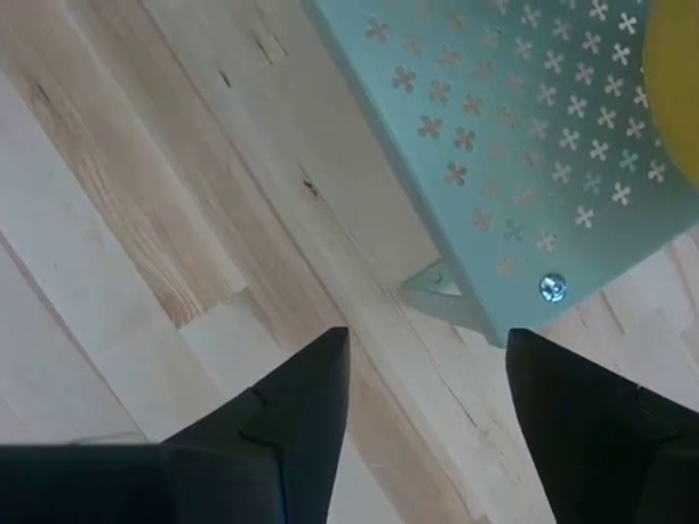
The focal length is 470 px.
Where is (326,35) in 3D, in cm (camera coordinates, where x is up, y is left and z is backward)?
(6.4, 0.6, -13.4)

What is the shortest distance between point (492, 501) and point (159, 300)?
22.4 centimetres

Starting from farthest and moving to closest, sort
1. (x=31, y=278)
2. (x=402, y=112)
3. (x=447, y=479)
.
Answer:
(x=447, y=479), (x=31, y=278), (x=402, y=112)

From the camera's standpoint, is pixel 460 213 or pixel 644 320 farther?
pixel 644 320

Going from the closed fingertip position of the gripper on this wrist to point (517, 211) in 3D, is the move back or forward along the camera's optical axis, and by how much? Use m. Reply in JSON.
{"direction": "forward", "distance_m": 0.029}

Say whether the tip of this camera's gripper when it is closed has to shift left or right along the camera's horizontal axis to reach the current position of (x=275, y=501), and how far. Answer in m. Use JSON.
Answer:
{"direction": "left", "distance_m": 0.027}

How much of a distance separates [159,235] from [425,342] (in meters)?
0.159

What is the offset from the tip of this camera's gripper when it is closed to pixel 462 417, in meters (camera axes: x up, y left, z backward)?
(-0.073, -0.049, -0.167)

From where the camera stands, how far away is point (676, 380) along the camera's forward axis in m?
0.299

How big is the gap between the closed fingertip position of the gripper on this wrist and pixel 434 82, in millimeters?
76

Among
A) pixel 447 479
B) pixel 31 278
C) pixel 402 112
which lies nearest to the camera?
pixel 402 112

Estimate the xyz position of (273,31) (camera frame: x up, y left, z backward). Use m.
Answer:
(0.131, 0.043, -0.271)

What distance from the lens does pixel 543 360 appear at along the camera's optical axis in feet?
0.274

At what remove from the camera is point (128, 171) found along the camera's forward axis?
0.846 ft

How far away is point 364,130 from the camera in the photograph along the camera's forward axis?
276 millimetres

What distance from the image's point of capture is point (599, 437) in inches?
2.61

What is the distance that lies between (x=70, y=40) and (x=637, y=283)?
361 mm

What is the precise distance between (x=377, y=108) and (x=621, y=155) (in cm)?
7.9

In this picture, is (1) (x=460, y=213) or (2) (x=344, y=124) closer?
(1) (x=460, y=213)

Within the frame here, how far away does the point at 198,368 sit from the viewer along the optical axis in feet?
0.847

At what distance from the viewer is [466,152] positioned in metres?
0.135

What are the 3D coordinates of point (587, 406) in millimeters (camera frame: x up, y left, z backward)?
(-22, -36, -69)

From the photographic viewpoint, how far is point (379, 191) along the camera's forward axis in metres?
0.275

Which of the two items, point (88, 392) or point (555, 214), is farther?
point (88, 392)

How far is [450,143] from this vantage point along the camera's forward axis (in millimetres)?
135

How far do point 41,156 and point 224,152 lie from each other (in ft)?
0.298

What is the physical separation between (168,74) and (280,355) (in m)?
0.165
